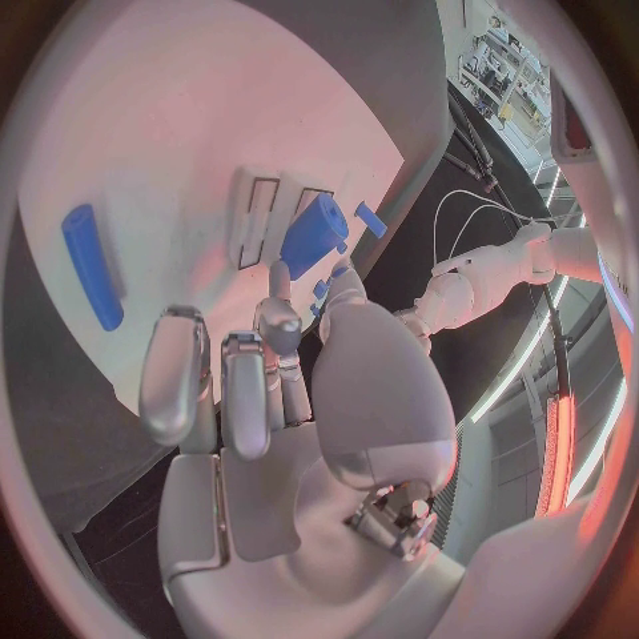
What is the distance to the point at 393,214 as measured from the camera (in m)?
0.42

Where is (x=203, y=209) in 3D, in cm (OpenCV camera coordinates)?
(-5.8, -4.6, 7.7)

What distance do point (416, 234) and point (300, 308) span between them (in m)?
0.59

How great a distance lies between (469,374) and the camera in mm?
779

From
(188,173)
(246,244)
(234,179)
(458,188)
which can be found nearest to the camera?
(188,173)

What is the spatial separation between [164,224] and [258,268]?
0.09 metres

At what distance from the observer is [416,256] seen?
65.9cm

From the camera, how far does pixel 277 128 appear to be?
3.00 inches

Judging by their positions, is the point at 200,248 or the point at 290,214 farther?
the point at 290,214

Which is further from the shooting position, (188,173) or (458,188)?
(458,188)

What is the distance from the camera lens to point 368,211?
19.8 cm

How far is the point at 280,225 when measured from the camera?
0.12 metres

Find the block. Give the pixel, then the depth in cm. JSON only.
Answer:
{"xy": [314, 236], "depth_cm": 11.6}

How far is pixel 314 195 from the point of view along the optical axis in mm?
119

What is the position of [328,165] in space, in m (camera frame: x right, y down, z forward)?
(0.011, -0.099, 0.126)

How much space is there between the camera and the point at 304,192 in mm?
109

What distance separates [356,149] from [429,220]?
623mm

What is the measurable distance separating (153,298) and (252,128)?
9.3 centimetres
